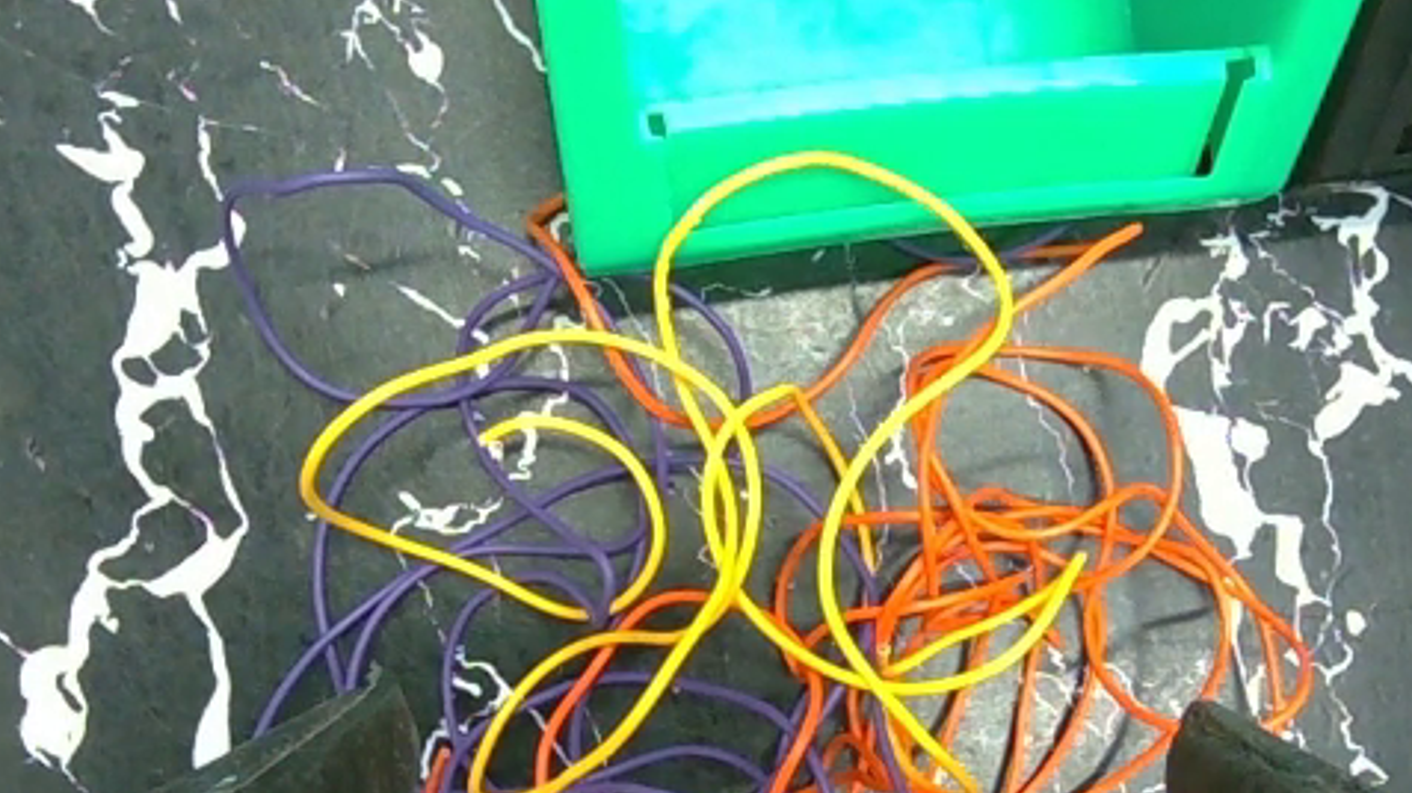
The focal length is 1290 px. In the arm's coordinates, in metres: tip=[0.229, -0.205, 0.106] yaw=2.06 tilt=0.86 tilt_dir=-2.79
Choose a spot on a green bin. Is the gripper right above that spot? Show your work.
Green bin: at (1028, 19)
Where the gripper would land: (712, 646)
Gap right in the picture ≈ 0.057 m
Gap up in the picture ≈ 0.116 m
Picture right, in the arm's axes = (cos(yaw), sin(yaw)) = (cos(2.06), sin(2.06)) = (-0.470, 0.883)
Picture up, in the arm's axes = (-sin(yaw), cos(yaw)) = (-0.883, -0.470)
Move = gap right × picture right + gap up × picture up = 0.057 × (-0.470, 0.883) + 0.116 × (-0.883, -0.470) = (-0.129, -0.004) m
New position = tip + move = (0.229, -0.205) + (-0.129, -0.004) = (0.100, -0.209) m
Distance to move = √((-0.129)² + (-0.004)²) = 0.129 m
Lined up (within 0.02 m)? 0.129 ≥ 0.02, so no
